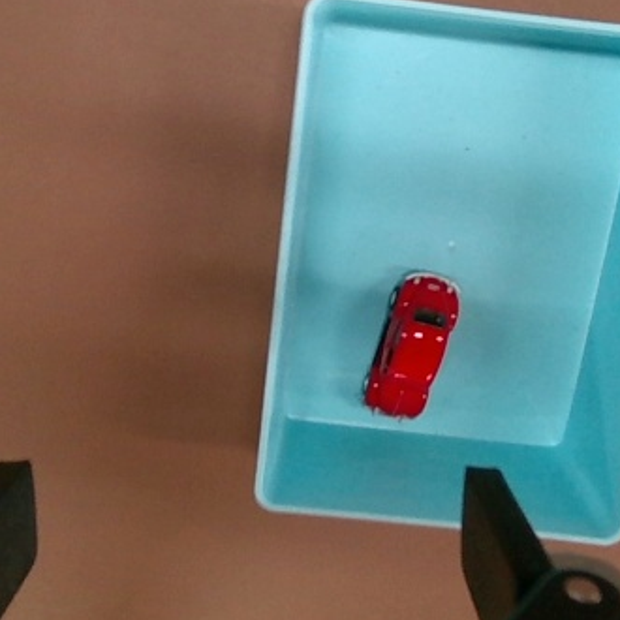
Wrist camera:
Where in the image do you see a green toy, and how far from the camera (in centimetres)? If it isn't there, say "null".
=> null
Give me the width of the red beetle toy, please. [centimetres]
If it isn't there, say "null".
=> 4.4 cm
